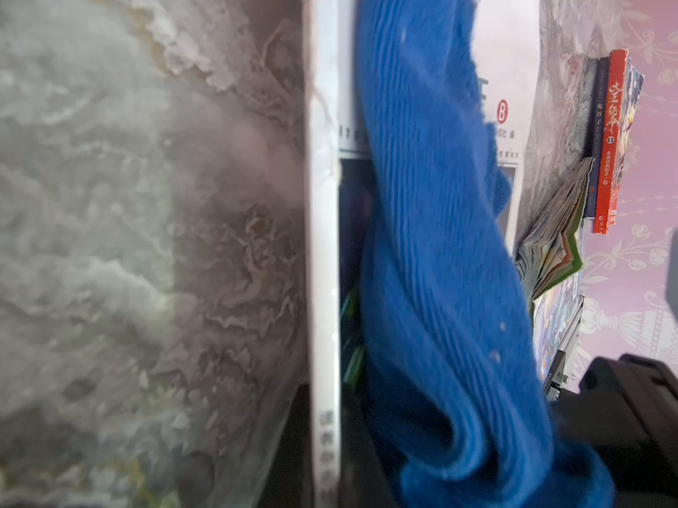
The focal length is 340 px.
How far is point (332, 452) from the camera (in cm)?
6.7
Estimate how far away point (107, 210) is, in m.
0.060
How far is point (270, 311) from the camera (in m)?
0.089
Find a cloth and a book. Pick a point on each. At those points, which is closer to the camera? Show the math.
Cloth: at (474, 453), depth ~ 8.3 cm
Book: at (596, 127), depth ~ 41.8 cm
Compare the depths: 8.3 < 41.8
Closer to the camera: cloth
